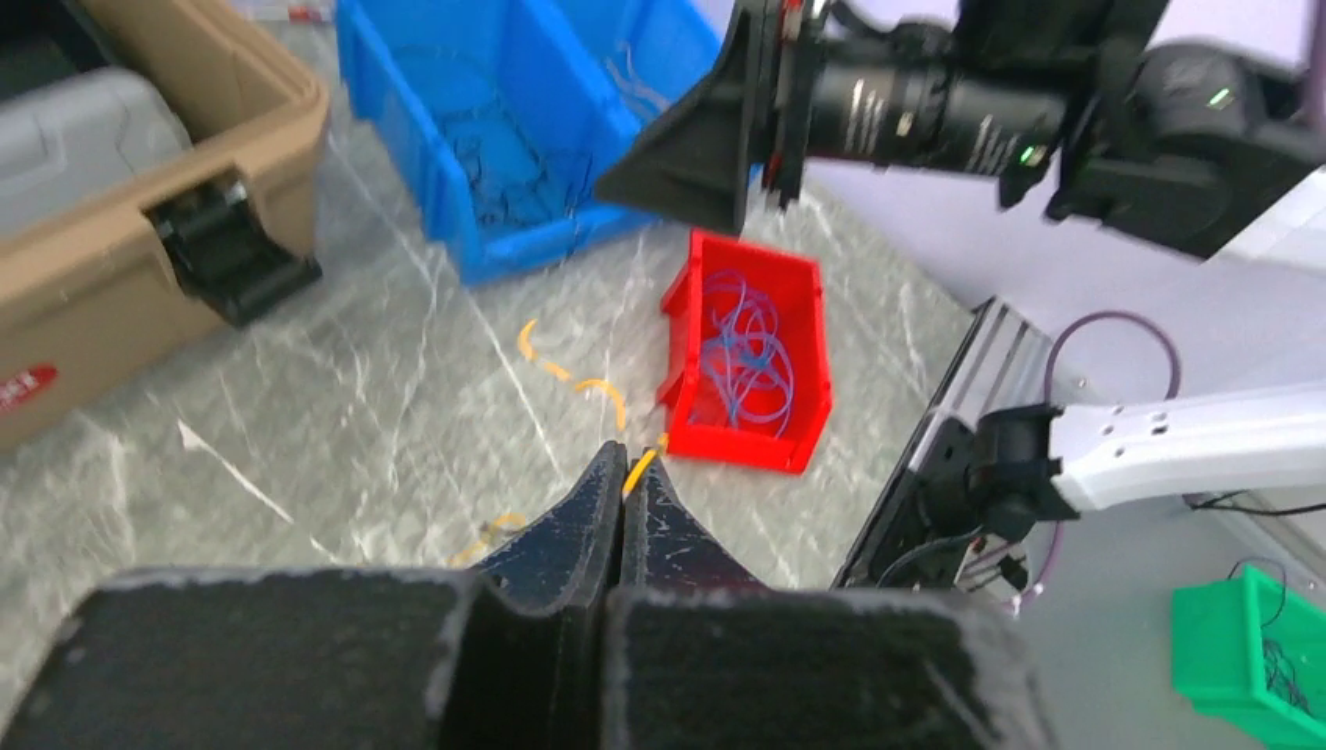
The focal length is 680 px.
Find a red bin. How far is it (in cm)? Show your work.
Pixel: (743, 300)
Edges: (740, 465), (752, 243)
Size in pixels = √((752 − 740)² + (465 − 243)²) = 222 px
Physical size ≈ 18.5 cm
Depth = focal length × physical size / size in pixels = 680 × 18.5 / 222 = 56.7 cm
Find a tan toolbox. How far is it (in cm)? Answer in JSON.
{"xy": [177, 253], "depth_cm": 34.6}
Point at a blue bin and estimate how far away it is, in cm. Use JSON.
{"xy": [504, 97], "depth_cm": 63.5}
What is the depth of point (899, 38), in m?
0.288
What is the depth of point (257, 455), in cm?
44.5
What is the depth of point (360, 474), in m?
0.462
